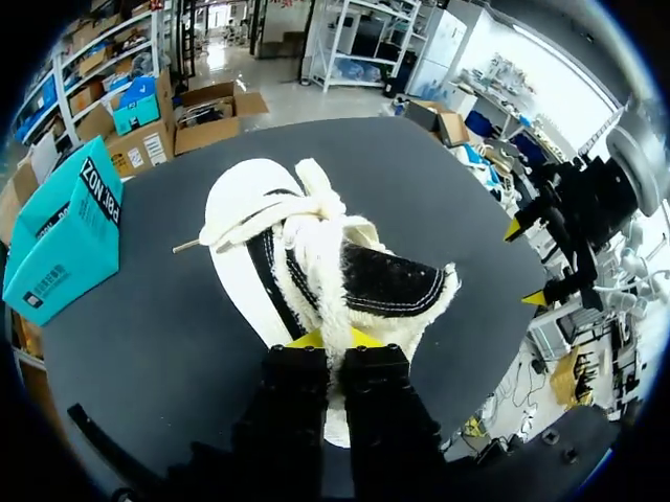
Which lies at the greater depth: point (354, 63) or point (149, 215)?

Point (354, 63)

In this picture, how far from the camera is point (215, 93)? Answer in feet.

4.2 feet

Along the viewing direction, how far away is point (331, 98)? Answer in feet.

7.8 feet

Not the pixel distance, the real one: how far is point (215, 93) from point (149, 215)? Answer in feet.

5.5 feet

